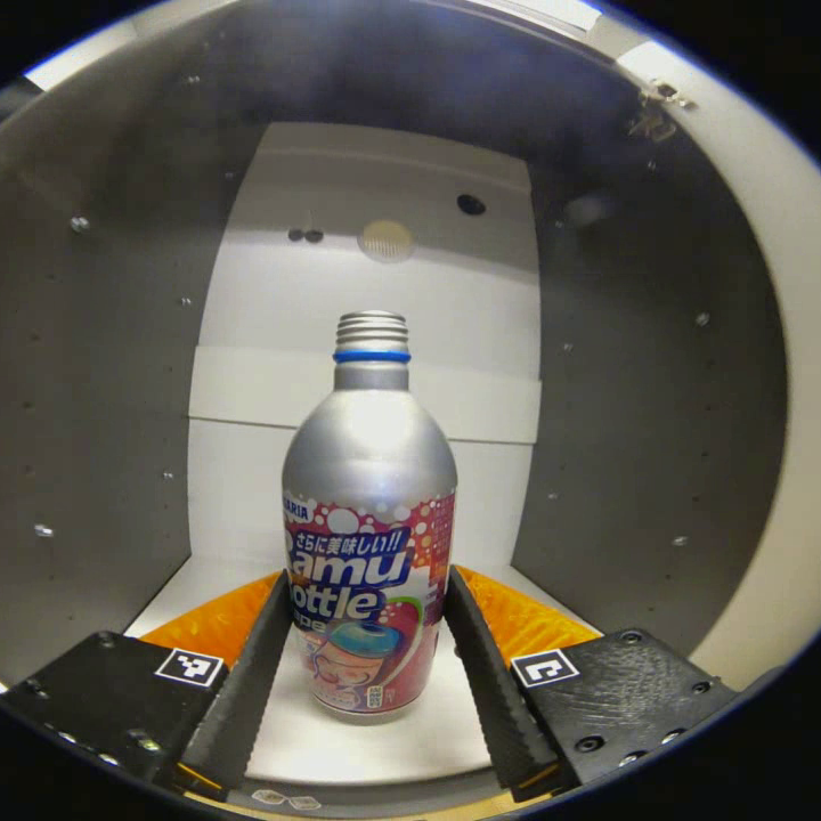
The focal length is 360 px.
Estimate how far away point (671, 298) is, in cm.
16.6
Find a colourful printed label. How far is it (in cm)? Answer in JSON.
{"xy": [364, 551], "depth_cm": 9.3}
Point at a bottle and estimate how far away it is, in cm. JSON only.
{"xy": [368, 474], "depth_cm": 9.4}
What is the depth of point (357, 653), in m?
0.096
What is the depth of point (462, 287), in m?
0.327
